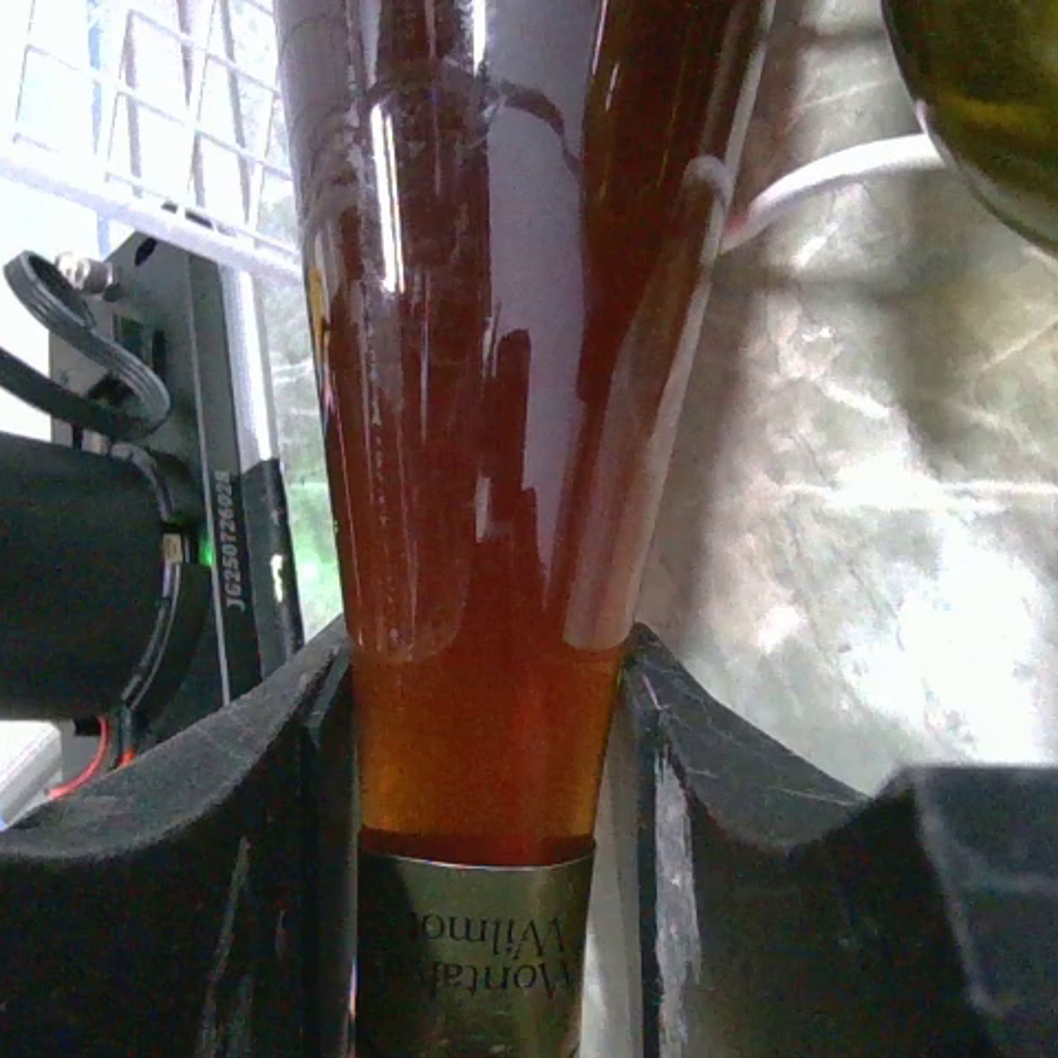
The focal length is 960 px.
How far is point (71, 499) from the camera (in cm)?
19.9
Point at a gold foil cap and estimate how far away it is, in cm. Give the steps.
Position in the image: (470, 931)
Edge pixels: (361, 955), (583, 957)
Size in the image = sqrt((583 - 361)^2 + (957 - 955)^2) = 222 px
Actual size: about 2.7 cm
Distance = focal length * actual size / size in the image = 960 * 2.7 / 222 = 11.7 cm
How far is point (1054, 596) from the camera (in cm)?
12.0
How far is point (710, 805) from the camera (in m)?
0.078
